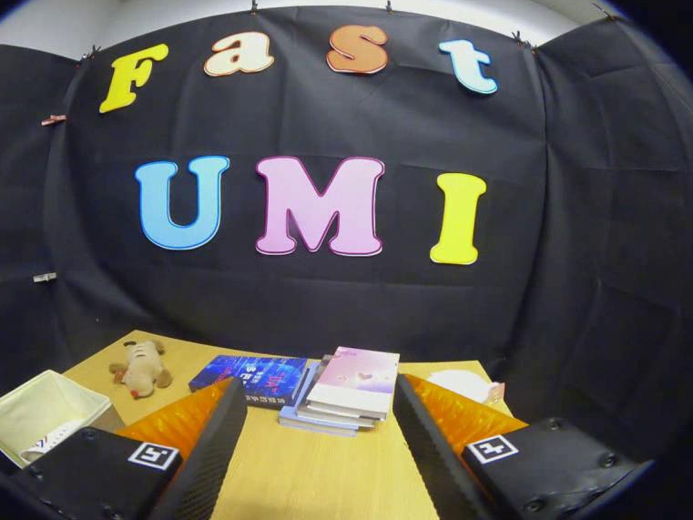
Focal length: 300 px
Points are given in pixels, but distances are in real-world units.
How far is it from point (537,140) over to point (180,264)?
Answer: About 123.5cm apart.
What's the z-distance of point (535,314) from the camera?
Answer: Its depth is about 82.3cm.
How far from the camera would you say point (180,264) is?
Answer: 85.1cm from the camera.
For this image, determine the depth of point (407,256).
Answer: I'd say 82.2cm.
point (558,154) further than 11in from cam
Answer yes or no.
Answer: yes
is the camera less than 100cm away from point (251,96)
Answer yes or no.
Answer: yes
